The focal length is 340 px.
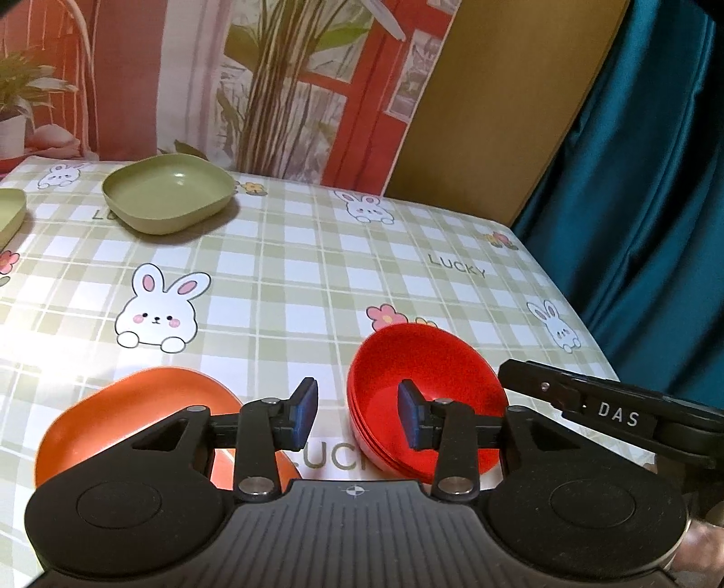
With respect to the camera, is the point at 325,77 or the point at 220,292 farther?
the point at 325,77

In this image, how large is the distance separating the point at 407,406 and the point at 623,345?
22.33 inches

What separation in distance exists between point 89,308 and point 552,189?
759 mm

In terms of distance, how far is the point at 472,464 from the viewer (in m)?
0.066

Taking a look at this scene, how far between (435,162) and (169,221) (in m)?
0.467

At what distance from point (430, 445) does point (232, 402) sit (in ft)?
0.440

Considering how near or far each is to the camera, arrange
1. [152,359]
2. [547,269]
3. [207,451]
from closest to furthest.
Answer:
[207,451] → [152,359] → [547,269]

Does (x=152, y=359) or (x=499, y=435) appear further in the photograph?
(x=152, y=359)

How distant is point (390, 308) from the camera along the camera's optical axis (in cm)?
34.1

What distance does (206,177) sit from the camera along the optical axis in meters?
0.376

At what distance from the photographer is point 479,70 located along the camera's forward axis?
0.441 meters

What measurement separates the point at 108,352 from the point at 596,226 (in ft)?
2.417

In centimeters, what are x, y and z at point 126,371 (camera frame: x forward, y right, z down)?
(20.2, -16.7, 4.9)

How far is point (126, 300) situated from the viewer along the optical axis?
0.242 metres

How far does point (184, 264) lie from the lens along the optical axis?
11.48 inches

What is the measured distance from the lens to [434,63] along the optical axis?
0.401 m

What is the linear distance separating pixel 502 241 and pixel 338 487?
594mm

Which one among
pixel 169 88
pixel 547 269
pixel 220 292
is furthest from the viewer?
pixel 547 269

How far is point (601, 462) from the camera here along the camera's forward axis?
5.6 centimetres

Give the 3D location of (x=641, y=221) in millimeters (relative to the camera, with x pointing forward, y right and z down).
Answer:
(431, 512, -150)

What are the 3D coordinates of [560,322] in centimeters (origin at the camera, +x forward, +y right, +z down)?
(43.6, 30.3, 2.6)

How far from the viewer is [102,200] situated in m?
0.313

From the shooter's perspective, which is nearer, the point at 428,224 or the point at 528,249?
the point at 428,224
